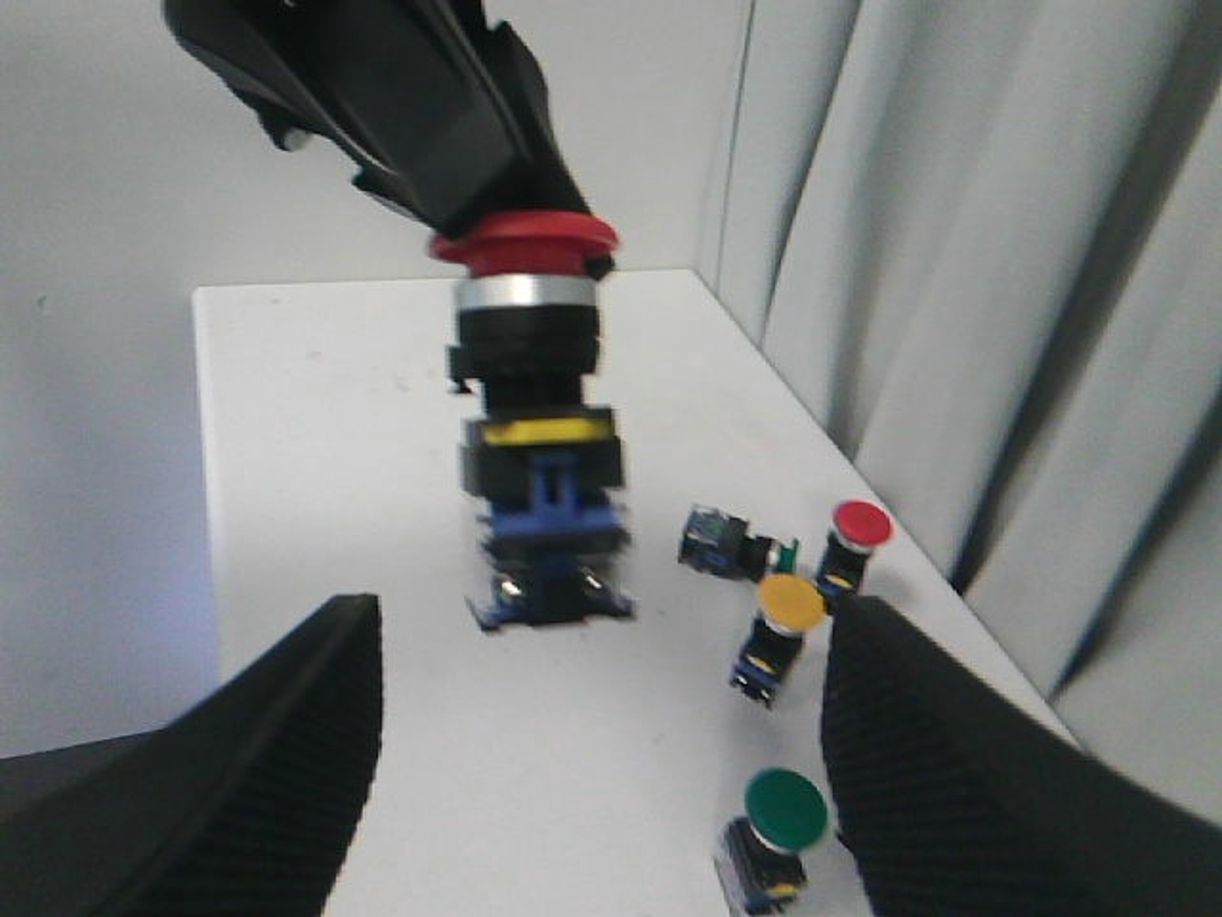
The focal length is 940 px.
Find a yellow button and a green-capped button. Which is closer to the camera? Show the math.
Yellow button: pixel (791, 602), depth ≈ 53.9 cm
Green-capped button: pixel (787, 810), depth ≈ 44.0 cm
Compare the depths: 44.0 < 53.9
Closer to the camera: green-capped button
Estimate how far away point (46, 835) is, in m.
0.065
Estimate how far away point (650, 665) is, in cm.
58.3
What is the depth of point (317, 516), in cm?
63.8
